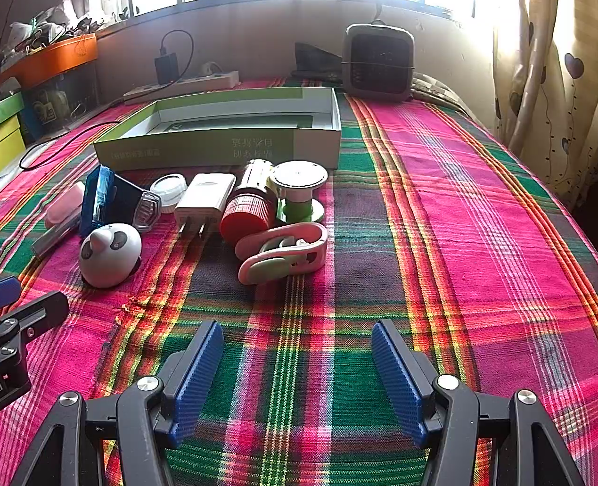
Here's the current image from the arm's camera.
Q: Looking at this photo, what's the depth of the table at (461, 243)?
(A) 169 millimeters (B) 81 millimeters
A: A
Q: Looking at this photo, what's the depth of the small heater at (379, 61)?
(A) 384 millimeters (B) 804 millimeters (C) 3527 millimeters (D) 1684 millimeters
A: A
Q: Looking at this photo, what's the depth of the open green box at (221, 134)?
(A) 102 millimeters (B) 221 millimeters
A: B
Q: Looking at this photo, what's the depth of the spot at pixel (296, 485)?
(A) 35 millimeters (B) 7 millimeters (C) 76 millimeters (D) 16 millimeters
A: C
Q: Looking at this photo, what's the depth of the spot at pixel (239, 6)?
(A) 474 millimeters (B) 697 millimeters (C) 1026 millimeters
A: A
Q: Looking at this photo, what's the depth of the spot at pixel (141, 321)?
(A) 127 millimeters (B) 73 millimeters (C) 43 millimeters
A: A
